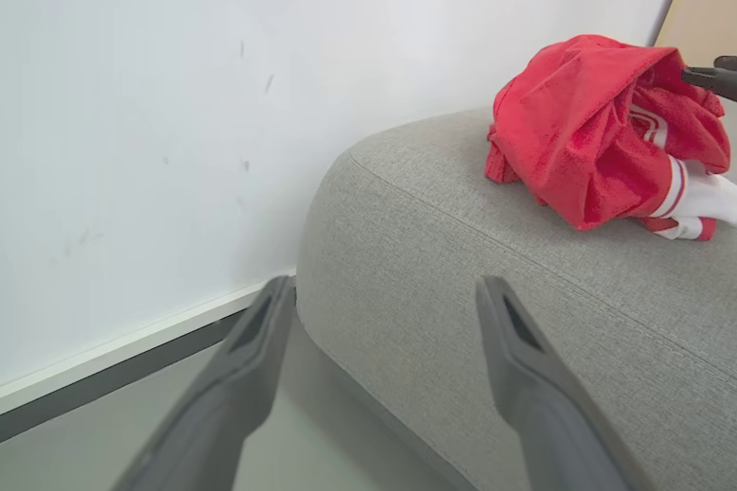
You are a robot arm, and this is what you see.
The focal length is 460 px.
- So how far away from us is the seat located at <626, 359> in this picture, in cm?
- 30.5 centimeters
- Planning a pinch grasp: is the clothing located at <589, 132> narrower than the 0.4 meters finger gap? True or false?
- True
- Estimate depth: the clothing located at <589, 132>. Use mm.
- 314 millimeters
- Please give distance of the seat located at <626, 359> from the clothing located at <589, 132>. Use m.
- 0.158 meters
